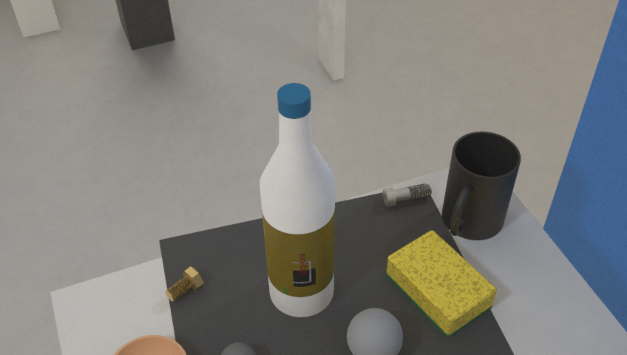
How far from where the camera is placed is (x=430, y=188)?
960 mm

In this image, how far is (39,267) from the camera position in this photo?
1.911 meters

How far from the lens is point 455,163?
0.865m

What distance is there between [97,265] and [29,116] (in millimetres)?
676

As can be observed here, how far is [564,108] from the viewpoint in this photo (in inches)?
91.36

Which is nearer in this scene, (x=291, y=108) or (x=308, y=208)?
(x=291, y=108)

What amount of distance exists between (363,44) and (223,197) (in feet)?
2.742

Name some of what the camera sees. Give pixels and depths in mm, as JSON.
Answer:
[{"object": "bolt", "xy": [404, 194], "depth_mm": 954}, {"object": "sponge", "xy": [441, 283], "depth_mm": 832}]

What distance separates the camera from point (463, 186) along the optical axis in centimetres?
86.8

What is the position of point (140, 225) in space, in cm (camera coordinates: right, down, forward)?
(-47.1, 13.0, 200.6)

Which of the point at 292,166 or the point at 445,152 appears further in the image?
the point at 445,152

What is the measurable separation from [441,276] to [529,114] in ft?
5.210

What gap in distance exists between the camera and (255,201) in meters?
2.061

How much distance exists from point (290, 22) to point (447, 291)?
197.8 centimetres

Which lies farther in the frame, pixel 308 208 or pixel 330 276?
pixel 330 276

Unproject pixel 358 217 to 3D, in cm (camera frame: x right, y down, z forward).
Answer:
(5.9, 5.2, 95.1)

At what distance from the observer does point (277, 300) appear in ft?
2.767

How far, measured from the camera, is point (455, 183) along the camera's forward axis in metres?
0.880
